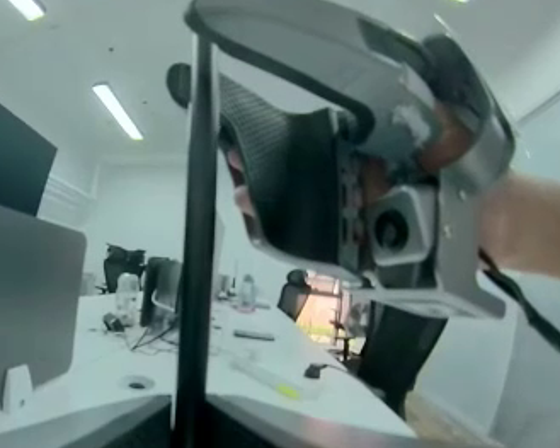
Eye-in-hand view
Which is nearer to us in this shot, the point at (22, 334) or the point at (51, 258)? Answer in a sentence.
Between the point at (22, 334) and the point at (51, 258), the one more in the foreground is the point at (22, 334).

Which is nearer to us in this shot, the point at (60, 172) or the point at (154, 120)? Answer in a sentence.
Between the point at (60, 172) and the point at (154, 120), the one more in the foreground is the point at (60, 172).

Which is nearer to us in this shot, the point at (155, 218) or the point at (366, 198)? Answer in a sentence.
Between the point at (155, 218) and the point at (366, 198), the one more in the foreground is the point at (366, 198).

